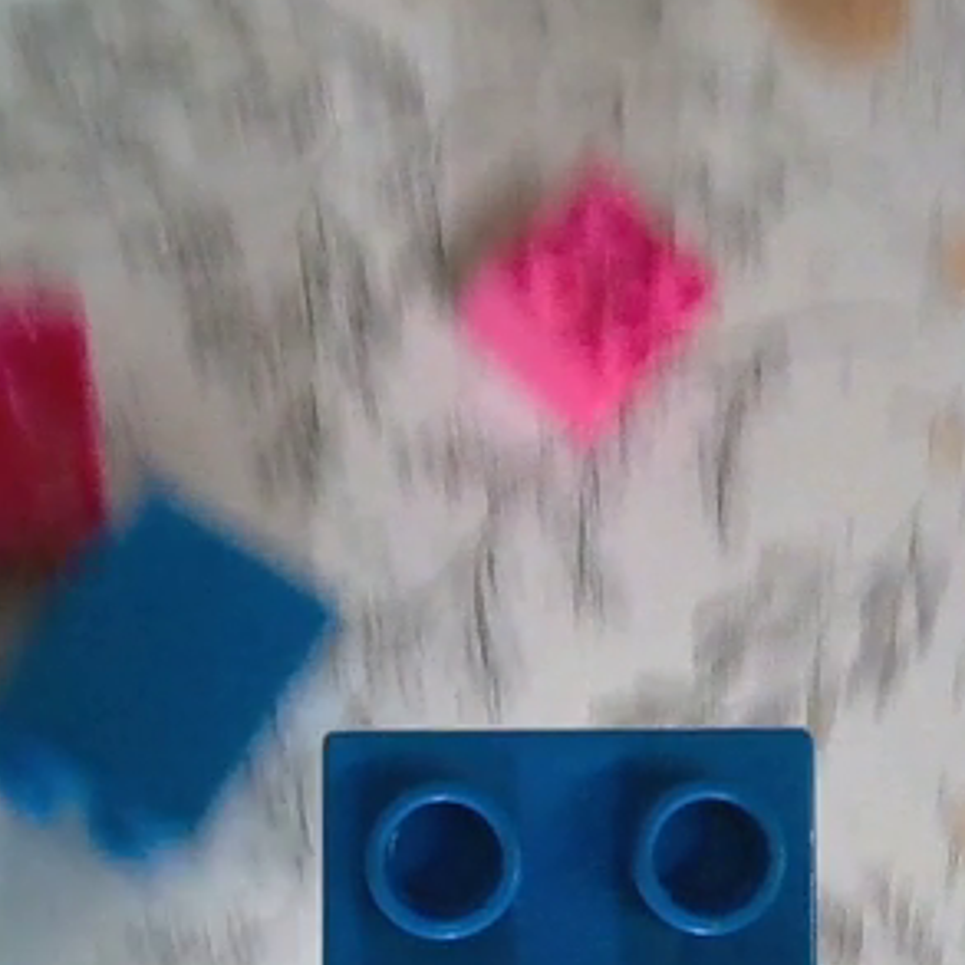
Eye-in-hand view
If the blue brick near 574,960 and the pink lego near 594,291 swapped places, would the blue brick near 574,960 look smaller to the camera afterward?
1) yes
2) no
1)
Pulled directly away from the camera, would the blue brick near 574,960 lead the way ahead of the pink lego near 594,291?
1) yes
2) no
2)
